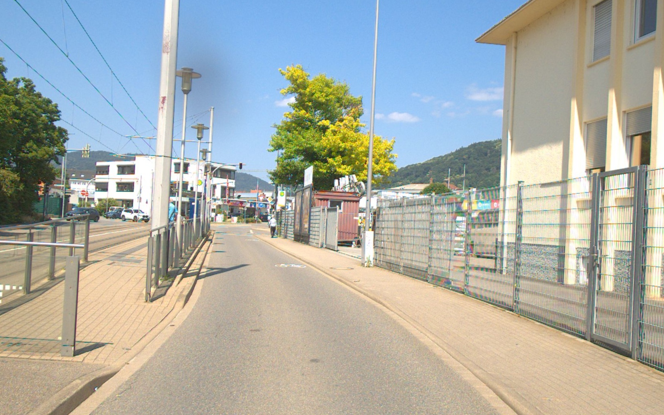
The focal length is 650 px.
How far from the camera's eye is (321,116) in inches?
2148

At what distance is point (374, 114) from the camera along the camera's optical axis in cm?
2143

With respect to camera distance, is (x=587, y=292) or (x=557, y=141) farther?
(x=557, y=141)

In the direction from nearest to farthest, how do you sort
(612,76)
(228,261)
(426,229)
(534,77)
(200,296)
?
(200,296), (612,76), (426,229), (534,77), (228,261)

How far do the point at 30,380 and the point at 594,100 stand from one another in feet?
46.9

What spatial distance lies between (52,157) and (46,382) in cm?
4941

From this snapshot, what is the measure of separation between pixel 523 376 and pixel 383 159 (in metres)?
46.1

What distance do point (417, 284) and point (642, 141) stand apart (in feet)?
19.4

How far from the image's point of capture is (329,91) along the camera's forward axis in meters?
54.5

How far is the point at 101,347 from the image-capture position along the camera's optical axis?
710 centimetres

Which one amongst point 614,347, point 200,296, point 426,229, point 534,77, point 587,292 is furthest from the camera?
point 534,77

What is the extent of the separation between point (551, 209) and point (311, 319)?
1003cm

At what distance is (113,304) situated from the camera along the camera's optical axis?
10.2 metres

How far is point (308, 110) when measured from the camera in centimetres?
5398

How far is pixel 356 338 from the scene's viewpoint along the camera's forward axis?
845cm

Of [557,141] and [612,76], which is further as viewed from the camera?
[557,141]

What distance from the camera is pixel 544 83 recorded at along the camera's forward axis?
18415 millimetres

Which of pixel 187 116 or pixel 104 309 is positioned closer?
pixel 104 309

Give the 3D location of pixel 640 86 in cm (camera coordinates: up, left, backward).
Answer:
(248, -663, -1419)

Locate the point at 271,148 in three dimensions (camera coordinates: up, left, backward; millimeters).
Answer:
(4809, 5226, -56044)

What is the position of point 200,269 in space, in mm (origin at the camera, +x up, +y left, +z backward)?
(-1526, 3416, -16840)

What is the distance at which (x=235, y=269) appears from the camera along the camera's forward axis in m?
18.7

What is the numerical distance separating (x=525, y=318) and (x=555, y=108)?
30.4ft
